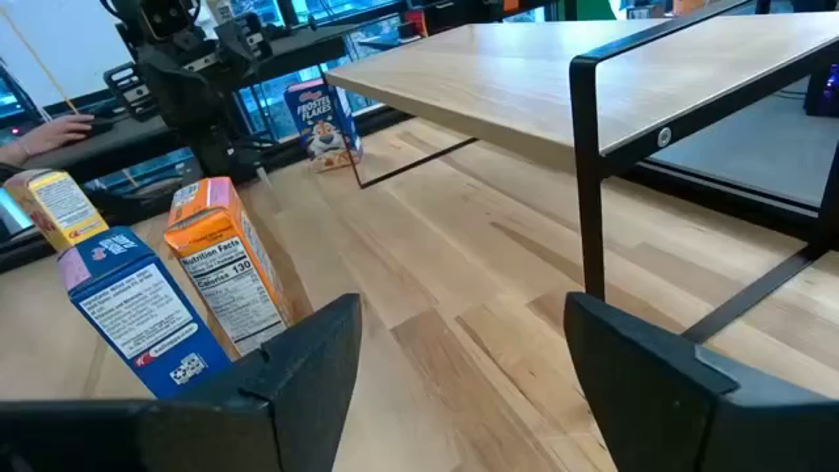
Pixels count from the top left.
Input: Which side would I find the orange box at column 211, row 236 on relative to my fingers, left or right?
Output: Left
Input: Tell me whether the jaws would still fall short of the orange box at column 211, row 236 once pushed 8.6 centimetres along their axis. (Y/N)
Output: Y
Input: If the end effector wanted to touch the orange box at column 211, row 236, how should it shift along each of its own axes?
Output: Left: 14.1 centimetres, down: 3.4 centimetres, forward: 14.3 centimetres
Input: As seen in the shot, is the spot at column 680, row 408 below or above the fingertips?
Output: Below
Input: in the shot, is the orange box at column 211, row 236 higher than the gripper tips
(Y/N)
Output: Y
